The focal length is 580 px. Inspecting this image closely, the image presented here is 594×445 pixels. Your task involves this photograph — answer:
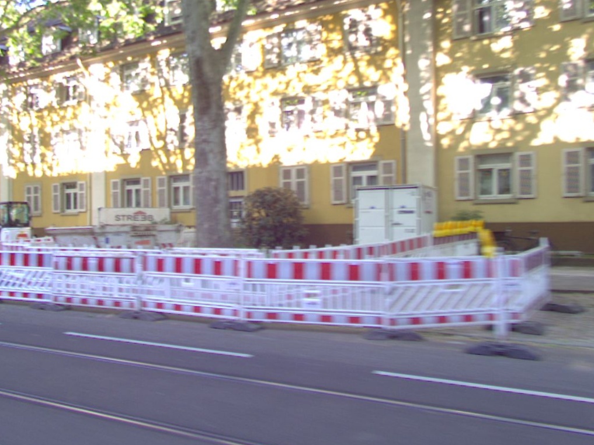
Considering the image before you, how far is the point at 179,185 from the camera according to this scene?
27.9 metres

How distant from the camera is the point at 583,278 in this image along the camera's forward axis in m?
15.1

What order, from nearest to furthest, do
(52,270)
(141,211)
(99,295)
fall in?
1. (99,295)
2. (52,270)
3. (141,211)

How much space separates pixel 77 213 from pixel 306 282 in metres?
25.0

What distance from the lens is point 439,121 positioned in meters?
22.7

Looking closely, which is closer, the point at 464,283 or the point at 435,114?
the point at 464,283

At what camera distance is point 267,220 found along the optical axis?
2256 centimetres

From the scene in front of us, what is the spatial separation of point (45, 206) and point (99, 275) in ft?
78.6

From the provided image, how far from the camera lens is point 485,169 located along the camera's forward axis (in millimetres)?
22241

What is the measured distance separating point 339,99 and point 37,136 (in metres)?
18.3

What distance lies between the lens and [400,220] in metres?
19.5

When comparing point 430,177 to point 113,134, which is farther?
point 113,134

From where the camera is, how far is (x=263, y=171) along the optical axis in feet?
83.1

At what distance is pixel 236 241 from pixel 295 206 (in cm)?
986

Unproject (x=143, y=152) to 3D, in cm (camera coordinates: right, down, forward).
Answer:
(-761, -337, 2824)

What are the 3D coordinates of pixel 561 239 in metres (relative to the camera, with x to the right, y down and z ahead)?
(8.84, 0.58, 21.02)

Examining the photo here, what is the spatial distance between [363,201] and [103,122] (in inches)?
634

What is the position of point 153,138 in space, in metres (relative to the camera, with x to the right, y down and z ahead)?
(-7.03, -4.02, 28.01)

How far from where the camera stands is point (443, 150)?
2267 centimetres

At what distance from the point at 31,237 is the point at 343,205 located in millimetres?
11982

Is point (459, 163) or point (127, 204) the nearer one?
point (459, 163)

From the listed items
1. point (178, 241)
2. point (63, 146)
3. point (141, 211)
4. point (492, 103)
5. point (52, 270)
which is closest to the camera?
point (52, 270)

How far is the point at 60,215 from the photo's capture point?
1212 inches
